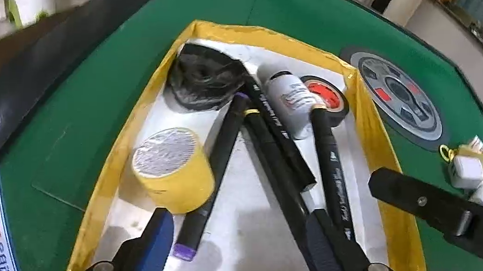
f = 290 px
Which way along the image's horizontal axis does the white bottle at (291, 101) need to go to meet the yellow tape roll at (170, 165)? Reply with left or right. left
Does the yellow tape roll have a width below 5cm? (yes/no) Yes.
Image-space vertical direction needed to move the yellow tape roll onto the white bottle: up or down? up
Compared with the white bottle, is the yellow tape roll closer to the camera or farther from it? closer
